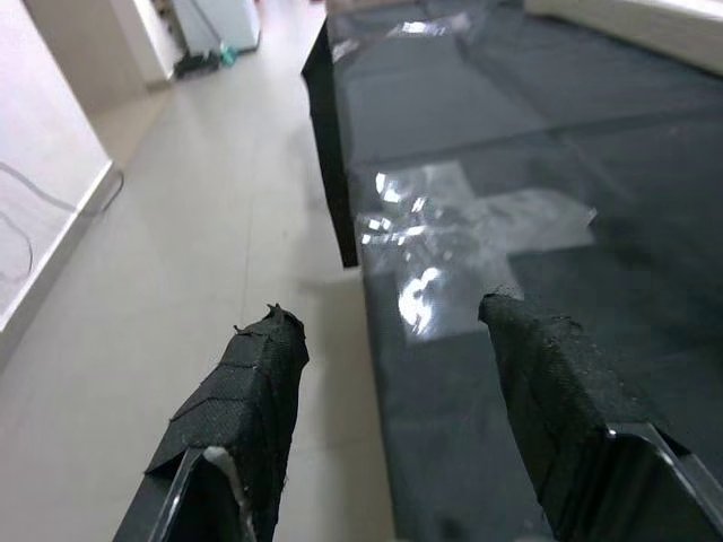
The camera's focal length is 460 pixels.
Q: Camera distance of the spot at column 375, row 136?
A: 0.360 m
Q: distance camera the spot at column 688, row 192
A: 0.249 m
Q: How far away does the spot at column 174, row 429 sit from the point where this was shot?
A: 0.066 m
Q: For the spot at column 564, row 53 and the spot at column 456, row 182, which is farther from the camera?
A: The spot at column 564, row 53
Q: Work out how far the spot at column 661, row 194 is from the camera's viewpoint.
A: 0.251 m
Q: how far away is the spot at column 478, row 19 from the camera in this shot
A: 0.591 m
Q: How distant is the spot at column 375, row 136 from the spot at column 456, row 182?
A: 0.100 m
